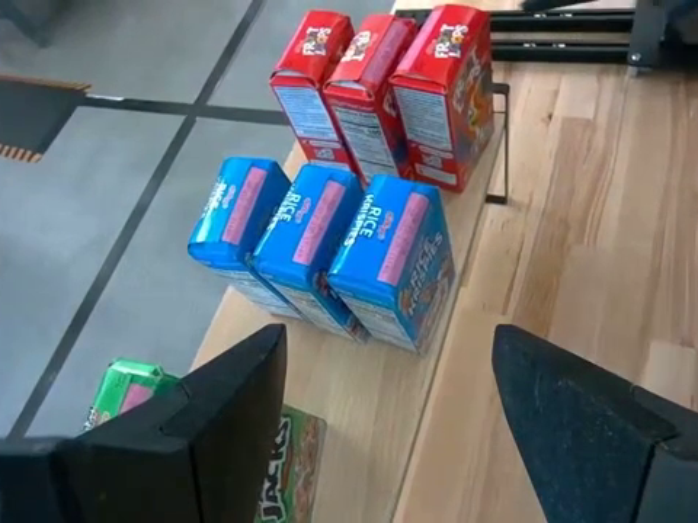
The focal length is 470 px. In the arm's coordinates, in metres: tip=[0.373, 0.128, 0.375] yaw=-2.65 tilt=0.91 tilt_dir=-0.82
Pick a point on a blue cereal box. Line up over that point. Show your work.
Blue cereal box: pixel (390, 276)
Going straight down, the gripper lands at: (495, 484)
Gap right in the picture ~ -0.026 m
Gap up in the picture ~ 0.079 m
Picture right, in the arm's axes = (cos(yaw), sin(yaw)) = (cos(-2.65), sin(-2.65)) = (-0.882, -0.472)
Picture up, in the arm's axes = (-sin(yaw), cos(yaw)) = (0.472, -0.882)
Move = gap right * picture right + gap up * picture up = -0.026 * (-0.882, -0.472) + 0.079 * (0.472, -0.882) = (0.060, -0.057) m
New position = tip + move = (0.373, 0.128) + (0.060, -0.057) = (0.433, 0.071) m
Distance to move = sqrt(0.060**2 + (-0.057)**2) = 0.083 m
Lined up already (within 0.02 m)? 0.083 >= 0.02, so no
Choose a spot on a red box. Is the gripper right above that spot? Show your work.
Red box: pixel (358, 93)
Going straight down, the gripper lands at: (495, 484)
Gap right in the picture ~ -0.041 m
Gap up in the picture ~ 0.216 m
Picture right, in the arm's axes = (cos(yaw), sin(yaw)) = (cos(-2.65), sin(-2.65)) = (-0.882, -0.472)
Picture up, in the arm's axes = (-sin(yaw), cos(yaw)) = (0.472, -0.882)
Move = gap right * picture right + gap up * picture up = -0.041 * (-0.882, -0.472) + 0.216 * (0.472, -0.882) = (0.138, -0.171) m
New position = tip + move = (0.373, 0.128) + (0.138, -0.171) = (0.511, -0.043) m
Distance to move = sqrt(0.138**2 + (-0.171)**2) = 0.220 m
Lined up (within 0.02 m)? 0.220 >= 0.02, so no
